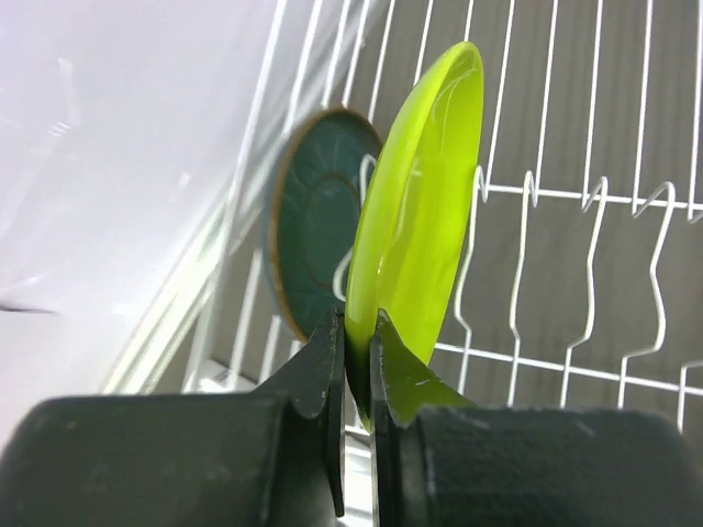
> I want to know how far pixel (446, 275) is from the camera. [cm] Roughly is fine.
I'd estimate 21 cm.
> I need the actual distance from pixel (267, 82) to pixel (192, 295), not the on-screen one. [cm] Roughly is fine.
Approximately 20 cm.
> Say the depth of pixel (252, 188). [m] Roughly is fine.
0.38 m.
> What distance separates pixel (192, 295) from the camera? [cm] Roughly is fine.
Around 36 cm.
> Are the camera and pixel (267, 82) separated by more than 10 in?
yep
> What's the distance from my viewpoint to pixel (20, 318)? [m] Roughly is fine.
Around 0.29 m.
